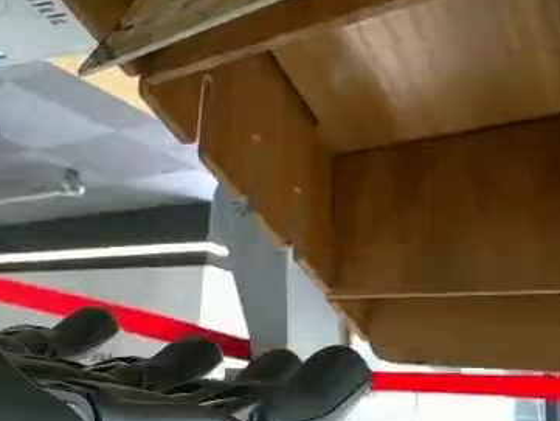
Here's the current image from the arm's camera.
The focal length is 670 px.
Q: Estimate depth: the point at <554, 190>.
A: ~7.8 in
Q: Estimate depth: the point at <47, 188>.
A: ~131.1 in
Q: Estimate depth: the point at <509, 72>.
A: ~7.7 in
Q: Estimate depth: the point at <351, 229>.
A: ~9.1 in
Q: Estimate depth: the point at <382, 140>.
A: ~9.2 in
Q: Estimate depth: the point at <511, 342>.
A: ~8.7 in
